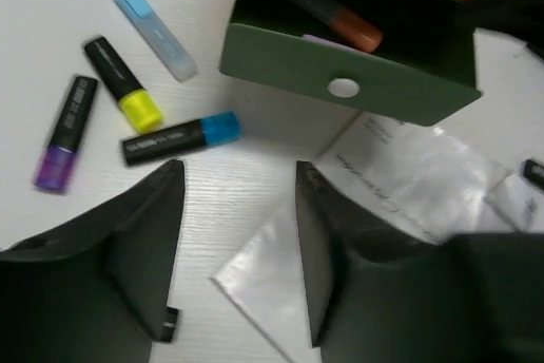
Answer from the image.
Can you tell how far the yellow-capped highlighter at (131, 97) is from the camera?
I'd say 37.0 centimetres.
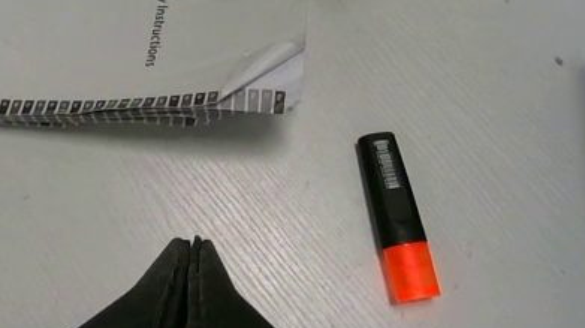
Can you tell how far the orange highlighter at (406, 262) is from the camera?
I'd say 34.0 centimetres.
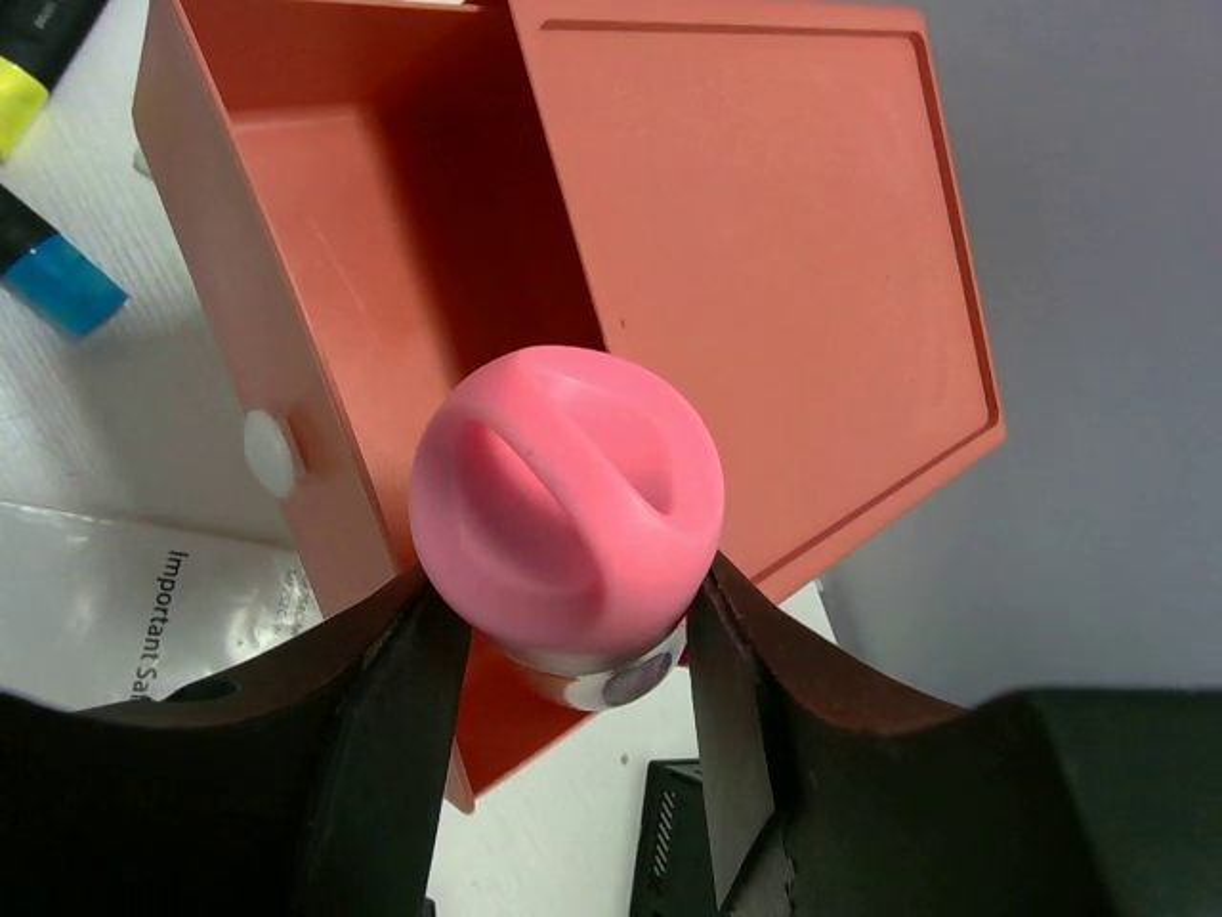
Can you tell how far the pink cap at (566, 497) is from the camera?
I'd say 10.2 centimetres.
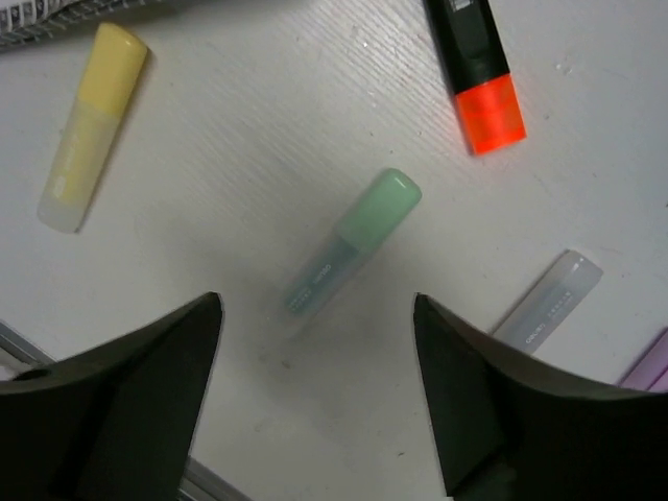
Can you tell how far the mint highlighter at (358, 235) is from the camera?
I'd say 21.9 centimetres.
